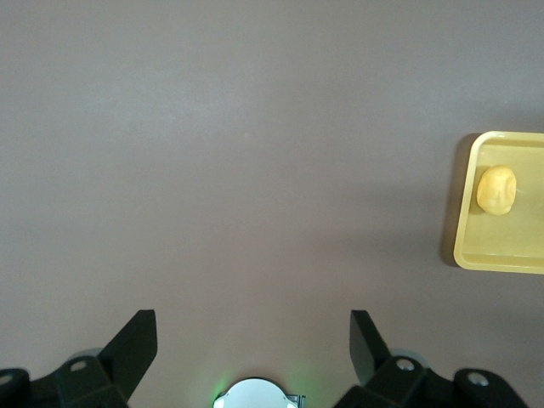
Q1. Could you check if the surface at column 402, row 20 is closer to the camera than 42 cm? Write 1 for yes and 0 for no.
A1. 0

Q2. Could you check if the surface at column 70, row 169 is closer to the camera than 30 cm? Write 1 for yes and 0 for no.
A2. 0

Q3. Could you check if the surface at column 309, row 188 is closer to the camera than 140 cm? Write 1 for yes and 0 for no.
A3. 1

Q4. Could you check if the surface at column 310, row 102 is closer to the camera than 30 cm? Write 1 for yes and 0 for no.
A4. 0

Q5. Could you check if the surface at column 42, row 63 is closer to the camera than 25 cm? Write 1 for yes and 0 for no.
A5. 0

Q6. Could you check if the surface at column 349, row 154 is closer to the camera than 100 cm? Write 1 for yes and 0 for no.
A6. 1

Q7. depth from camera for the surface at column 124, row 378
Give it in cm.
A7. Close to 12.0 cm.

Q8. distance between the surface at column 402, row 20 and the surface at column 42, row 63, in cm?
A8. That's roughly 66.1 cm.

